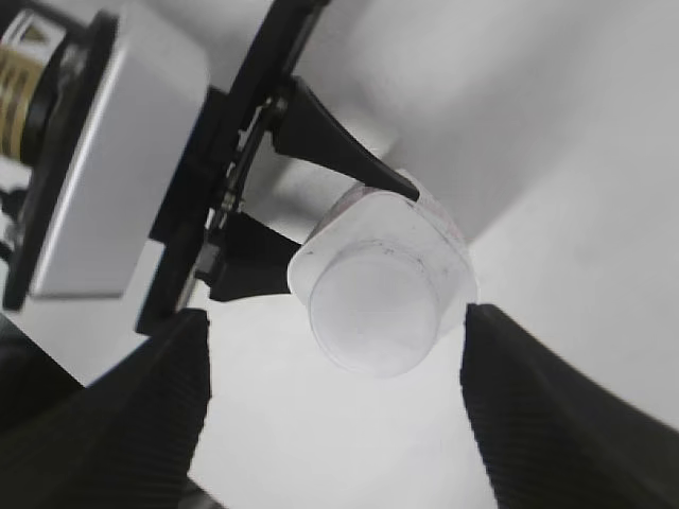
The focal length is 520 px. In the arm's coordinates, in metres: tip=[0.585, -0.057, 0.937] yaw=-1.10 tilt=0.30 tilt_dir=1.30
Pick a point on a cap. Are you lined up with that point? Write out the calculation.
Cap: pixel (373, 308)
Where the gripper would land: (362, 290)
Offset right in the image ≈ 0.003 m
Offset up in the image ≈ -0.005 m
Image right, in the arm's axes = (cos(yaw), sin(yaw)) = (cos(-1.10), sin(-1.10)) = (0.454, -0.891)
Image up, in the arm's axes = (-sin(yaw), cos(yaw)) = (0.891, 0.454)
Move = offset right × image right + offset up × image up = 0.003 × (0.454, -0.891) + (-0.005) × (0.891, 0.454) = (-0.003, -0.005) m
Goal = tip + move = (0.585, -0.057) + (-0.003, -0.005) = (0.582, -0.062) m
Distance to move = √((-0.003)² + (-0.005)²) = 0.006 m
Lined up (within 0.02 m)? 0.006 < 0.02, so yes
